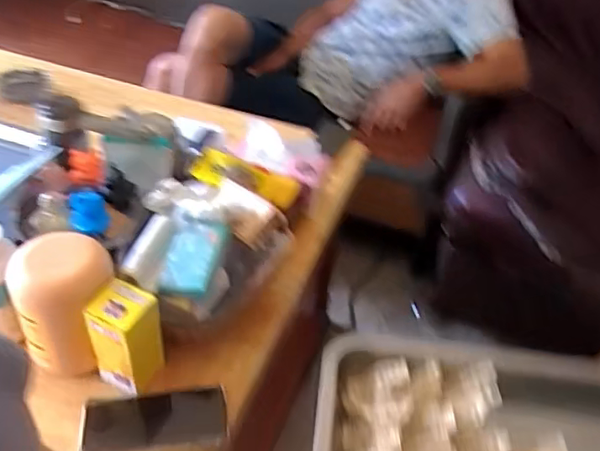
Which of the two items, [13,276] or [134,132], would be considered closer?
[13,276]

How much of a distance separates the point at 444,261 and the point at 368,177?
0.309 m

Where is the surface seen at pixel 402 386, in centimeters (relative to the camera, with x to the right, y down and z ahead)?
(9.4, 14.7, 51.7)

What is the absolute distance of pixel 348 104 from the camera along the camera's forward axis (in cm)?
168.2

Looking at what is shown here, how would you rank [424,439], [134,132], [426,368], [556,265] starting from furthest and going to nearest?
[556,265] > [134,132] > [426,368] > [424,439]

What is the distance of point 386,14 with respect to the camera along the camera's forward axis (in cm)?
169.0

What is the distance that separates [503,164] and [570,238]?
23.7 centimetres

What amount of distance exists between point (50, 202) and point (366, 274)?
1.064m

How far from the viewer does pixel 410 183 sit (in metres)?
1.553

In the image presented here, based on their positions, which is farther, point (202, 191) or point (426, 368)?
point (202, 191)

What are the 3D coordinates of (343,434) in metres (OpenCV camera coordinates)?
(0.040, 0.191, 0.517)

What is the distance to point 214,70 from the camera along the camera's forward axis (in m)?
1.480

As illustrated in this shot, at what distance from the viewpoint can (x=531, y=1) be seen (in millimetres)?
1791

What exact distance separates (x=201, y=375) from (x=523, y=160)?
3.469 feet

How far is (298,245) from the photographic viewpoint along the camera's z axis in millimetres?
904

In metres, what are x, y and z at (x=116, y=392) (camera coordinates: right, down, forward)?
(-0.227, 0.206, 0.699)

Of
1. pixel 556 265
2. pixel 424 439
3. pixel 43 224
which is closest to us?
pixel 424 439

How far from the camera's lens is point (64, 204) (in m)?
0.741

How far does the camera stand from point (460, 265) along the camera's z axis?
1.415 meters

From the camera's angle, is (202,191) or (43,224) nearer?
(43,224)

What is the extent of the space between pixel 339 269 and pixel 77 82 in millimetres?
855

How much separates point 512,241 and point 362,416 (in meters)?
0.924

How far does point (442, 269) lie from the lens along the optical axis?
144.0cm
